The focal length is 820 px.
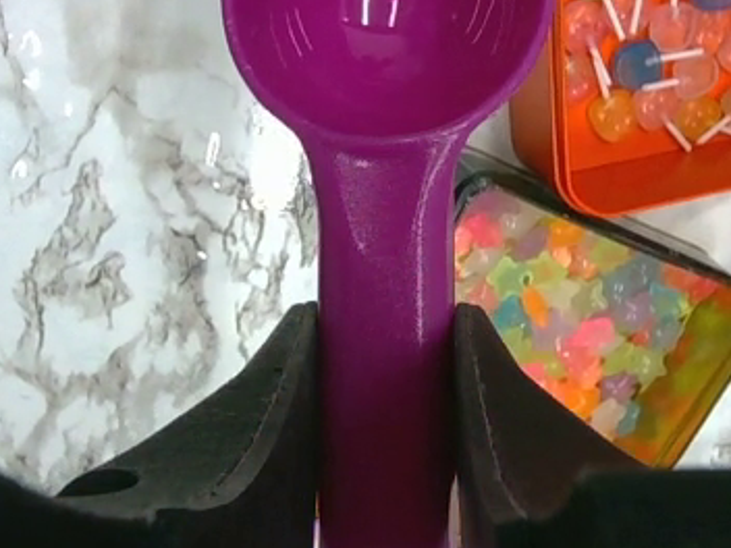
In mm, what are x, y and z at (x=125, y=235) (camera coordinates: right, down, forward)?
(-100, -17, 350)

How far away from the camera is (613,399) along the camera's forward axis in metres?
0.420

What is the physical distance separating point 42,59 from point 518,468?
0.290m

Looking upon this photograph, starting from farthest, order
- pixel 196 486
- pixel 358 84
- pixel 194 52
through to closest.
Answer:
pixel 194 52
pixel 358 84
pixel 196 486

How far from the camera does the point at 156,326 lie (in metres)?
0.371

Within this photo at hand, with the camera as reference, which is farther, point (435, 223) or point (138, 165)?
point (138, 165)

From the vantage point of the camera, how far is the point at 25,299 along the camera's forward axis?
35.5 centimetres

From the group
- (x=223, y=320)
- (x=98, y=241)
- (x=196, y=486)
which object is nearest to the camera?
(x=196, y=486)

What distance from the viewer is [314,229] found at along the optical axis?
0.365m

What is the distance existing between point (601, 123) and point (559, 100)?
0.068 metres

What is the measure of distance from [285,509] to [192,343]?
28.9 centimetres

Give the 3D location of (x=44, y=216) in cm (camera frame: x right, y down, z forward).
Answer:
(-13.0, -2.4, 34.0)

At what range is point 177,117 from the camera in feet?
1.087

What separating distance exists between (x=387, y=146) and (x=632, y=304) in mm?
302

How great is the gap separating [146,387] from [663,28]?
0.282 m

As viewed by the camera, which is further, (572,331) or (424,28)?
(572,331)

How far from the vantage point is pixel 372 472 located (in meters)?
0.128

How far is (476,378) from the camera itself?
0.348 ft

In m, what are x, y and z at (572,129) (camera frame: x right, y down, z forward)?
(0.093, -0.065, 0.360)

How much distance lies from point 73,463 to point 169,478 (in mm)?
344

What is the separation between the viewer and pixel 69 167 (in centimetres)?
33.3

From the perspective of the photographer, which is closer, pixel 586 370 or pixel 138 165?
pixel 138 165

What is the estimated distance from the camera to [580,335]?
15.74 inches
